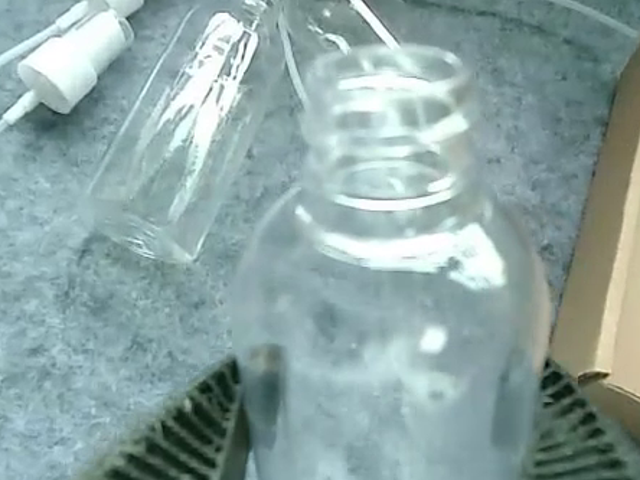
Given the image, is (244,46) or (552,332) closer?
(552,332)

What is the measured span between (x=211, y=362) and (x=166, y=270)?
0.037 metres

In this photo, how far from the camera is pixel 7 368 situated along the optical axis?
0.214m

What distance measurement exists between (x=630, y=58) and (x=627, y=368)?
131 millimetres

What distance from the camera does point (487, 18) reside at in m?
0.285

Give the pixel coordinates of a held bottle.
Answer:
(389, 291)

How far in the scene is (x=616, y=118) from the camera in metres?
0.257

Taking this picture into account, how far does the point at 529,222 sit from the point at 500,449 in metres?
0.159

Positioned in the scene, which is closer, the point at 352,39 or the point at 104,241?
the point at 104,241

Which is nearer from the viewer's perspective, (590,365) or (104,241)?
(590,365)

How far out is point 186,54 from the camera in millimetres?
267

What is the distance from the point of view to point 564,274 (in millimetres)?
242

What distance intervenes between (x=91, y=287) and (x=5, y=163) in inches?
2.33

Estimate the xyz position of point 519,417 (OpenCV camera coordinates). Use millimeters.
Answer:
(32, 29, 105)

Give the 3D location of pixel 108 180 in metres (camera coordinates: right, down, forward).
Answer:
(-0.078, -0.022, 0.243)

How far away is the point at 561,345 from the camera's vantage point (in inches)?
8.52

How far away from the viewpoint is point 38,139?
9.70 inches

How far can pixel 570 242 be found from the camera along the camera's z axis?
0.810 ft
